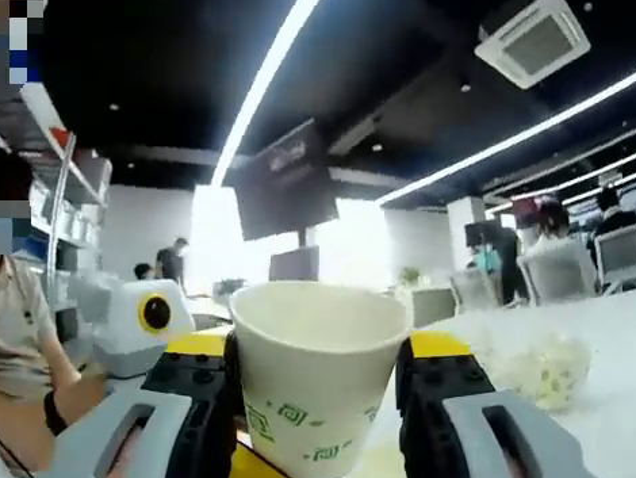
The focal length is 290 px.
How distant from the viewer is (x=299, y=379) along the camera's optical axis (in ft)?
0.27

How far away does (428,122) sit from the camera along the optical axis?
3.26m

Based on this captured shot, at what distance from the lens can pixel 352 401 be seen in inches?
3.49

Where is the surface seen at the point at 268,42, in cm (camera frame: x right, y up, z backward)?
(-43.0, 169.3, -204.6)

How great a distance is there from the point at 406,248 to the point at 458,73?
363.2 cm

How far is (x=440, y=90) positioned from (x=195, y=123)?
9.752 feet

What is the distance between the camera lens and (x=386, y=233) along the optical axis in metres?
5.45

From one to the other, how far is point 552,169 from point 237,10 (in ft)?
17.95

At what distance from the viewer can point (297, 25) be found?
161.9 centimetres

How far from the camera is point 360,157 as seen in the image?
4.32 meters

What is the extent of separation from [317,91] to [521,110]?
8.737ft

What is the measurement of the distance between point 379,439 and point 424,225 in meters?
5.78

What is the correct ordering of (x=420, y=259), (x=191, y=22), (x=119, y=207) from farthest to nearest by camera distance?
(x=420, y=259)
(x=119, y=207)
(x=191, y=22)

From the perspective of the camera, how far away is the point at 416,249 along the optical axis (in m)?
5.48

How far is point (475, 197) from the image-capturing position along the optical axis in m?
5.20

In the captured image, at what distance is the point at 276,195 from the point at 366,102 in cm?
238.1

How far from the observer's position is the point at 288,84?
2666 mm

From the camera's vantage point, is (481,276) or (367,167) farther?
(367,167)

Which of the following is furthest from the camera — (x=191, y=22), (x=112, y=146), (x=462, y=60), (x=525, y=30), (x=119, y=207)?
(x=119, y=207)

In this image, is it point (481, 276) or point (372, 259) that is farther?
point (372, 259)

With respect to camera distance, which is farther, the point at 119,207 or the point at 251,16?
the point at 119,207

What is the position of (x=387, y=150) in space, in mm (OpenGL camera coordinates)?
(1051, 1298, -4059)

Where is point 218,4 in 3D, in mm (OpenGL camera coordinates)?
(-773, 1776, -1562)
